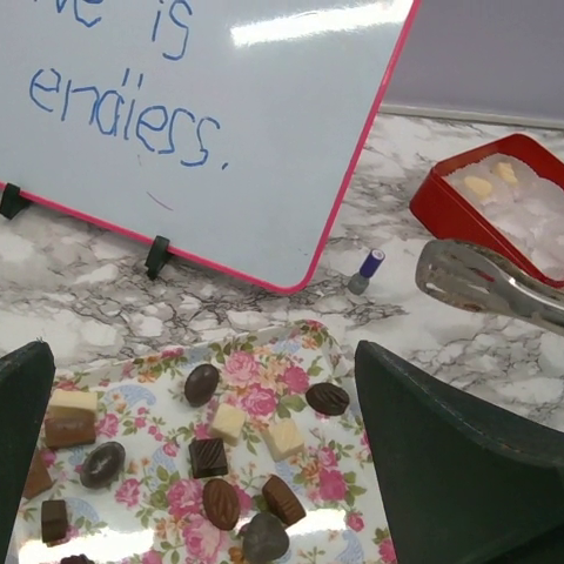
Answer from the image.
<question>Scanning sideways across the image, starting from which edge, right or left, would the whiteboard at column 168, row 114 turn up later?</question>
<answer>right</answer>
<question>From the camera's view, is it untrue that the chocolate at column 102, row 464 is not to the right of the small purple-capped marker at column 358, row 282?</question>
<answer>no</answer>
<question>Does the left side of the frame lie nearer to the flowered tray at column 140, row 523 than the right side does?</question>
<answer>yes</answer>
<question>After mirroring the image left-to-right, is the chocolate at column 102, row 464 on the left or right side?</question>
<answer>right</answer>
